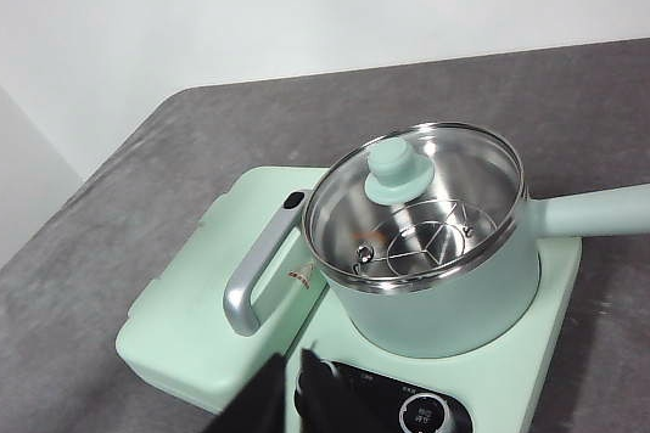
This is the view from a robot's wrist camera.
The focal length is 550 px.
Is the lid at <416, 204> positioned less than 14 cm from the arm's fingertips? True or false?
false
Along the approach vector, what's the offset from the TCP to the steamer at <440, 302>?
20.6 cm or so.
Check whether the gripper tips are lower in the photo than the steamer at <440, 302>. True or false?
True.
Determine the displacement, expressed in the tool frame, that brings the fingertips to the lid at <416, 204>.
Using the gripper's own axes, the move from the fingertips to the lid at <416, 204> is 8.4 cm to the right, 3.9 cm down and 24.5 cm forward.
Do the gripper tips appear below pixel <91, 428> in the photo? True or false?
False.
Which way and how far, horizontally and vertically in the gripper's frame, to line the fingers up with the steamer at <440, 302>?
It's 9.4 cm to the right and 9.1 cm down.
